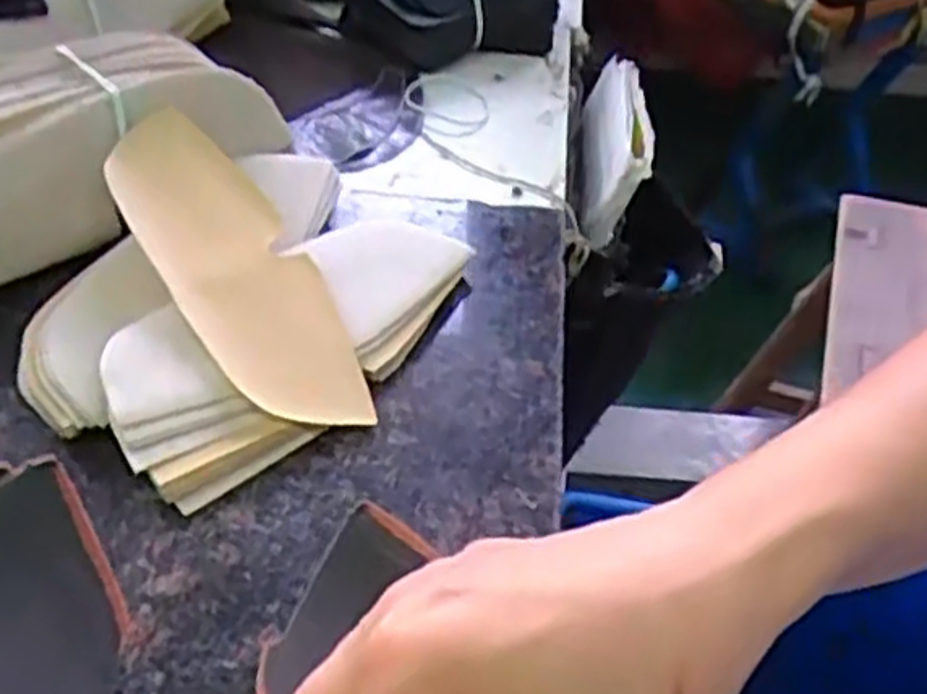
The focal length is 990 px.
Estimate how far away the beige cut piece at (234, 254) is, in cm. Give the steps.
Edge pixels: (147, 116), (366, 426)
True size ≈ 15.0 cm
Apparent size = √((366 − 147)² + (426 − 116)²) = 380 px
Distance from the camera = focal length × true size ÷ apparent size = 990 × 15.0 ÷ 380 = 39.1 cm
